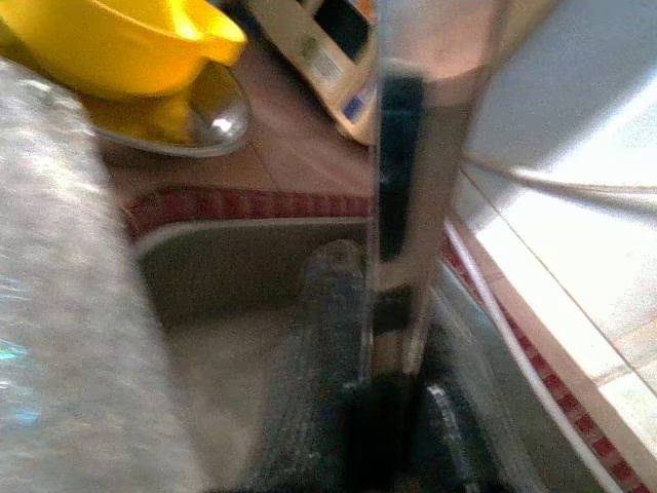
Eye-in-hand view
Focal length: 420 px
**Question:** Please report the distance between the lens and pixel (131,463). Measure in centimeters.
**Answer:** 9.5cm.

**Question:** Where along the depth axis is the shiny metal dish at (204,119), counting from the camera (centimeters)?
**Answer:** 24.0cm.

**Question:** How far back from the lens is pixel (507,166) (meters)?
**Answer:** 0.429m.

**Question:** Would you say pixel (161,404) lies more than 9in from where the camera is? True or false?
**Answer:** False.

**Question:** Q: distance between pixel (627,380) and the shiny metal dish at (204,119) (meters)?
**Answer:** 0.419m.

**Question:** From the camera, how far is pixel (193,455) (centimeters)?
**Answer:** 10.5cm.

